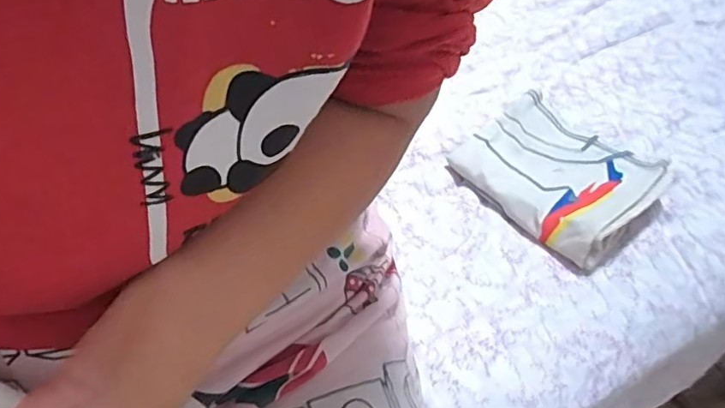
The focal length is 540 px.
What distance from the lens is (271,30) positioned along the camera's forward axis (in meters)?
0.170

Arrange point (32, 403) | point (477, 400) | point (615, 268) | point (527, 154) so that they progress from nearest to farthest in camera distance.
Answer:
point (32, 403), point (477, 400), point (615, 268), point (527, 154)

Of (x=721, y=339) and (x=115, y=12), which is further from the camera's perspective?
(x=721, y=339)

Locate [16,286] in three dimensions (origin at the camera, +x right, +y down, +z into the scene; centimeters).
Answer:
(-15.0, 3.6, 22.2)

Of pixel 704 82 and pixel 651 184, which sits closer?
pixel 651 184

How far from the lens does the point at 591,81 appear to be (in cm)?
72.2

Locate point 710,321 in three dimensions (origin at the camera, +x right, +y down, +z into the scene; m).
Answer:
(0.325, 0.112, 0.520)

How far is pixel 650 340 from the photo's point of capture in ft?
1.593

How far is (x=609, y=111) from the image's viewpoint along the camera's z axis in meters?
0.693

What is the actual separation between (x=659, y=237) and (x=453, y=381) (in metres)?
0.273

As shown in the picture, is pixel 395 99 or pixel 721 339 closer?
pixel 395 99

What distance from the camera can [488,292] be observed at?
0.495 m

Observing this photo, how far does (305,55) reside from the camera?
178 mm

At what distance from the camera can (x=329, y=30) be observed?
174 mm

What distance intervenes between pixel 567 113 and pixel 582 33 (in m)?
0.167

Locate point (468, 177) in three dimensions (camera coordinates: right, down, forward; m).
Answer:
(0.111, -0.026, 0.582)

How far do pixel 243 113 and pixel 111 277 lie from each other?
10.0cm

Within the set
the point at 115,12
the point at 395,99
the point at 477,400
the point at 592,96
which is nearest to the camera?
the point at 115,12

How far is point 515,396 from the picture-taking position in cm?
43.5

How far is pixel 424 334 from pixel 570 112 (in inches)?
14.29

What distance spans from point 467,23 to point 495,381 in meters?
0.301

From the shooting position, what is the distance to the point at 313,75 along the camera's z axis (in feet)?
0.608

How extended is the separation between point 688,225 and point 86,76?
22.99 inches
